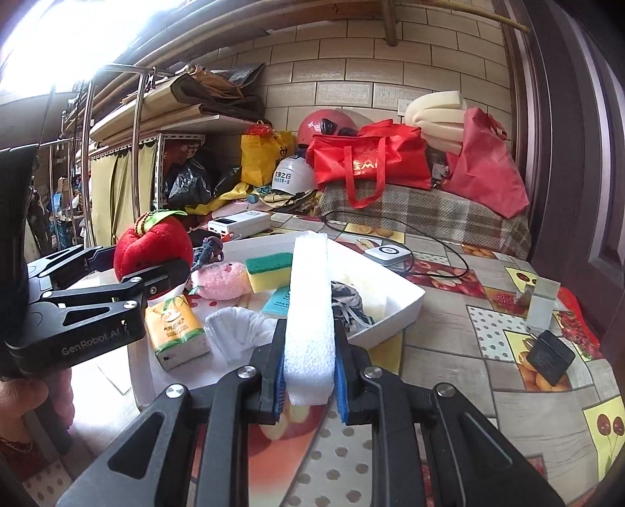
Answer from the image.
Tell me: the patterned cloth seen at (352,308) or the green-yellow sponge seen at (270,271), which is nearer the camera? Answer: The patterned cloth, by the look of it.
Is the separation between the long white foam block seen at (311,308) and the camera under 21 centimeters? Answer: yep
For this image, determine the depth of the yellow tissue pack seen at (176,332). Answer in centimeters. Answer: About 18.4 centimeters.
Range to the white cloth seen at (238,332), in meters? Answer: Roughly 0.192 meters.
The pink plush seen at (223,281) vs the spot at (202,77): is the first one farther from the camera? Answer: nope
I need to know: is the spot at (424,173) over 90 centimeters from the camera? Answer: nope
